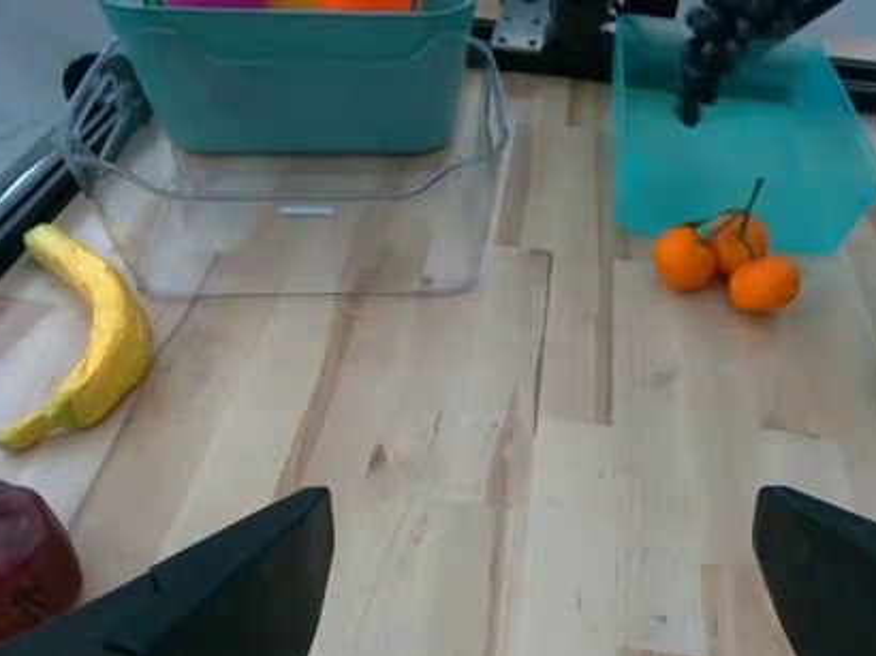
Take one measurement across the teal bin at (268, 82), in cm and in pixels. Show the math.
Real span ≈ 23.9 cm
Edges: (137, 76), (460, 76)
Span in the image = 460 - 137 = 323 px
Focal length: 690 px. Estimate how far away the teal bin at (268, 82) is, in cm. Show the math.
Distance = focal length · real span / span in the image = 690 · 23.9 / 323 = 51.1 cm
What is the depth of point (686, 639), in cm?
32.0
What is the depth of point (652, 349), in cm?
44.4
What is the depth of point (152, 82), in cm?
50.9
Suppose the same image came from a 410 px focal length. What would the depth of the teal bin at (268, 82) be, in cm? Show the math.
Distance = focal length · real span / span in the image = 410 · 23.9 / 323 = 30.3 cm
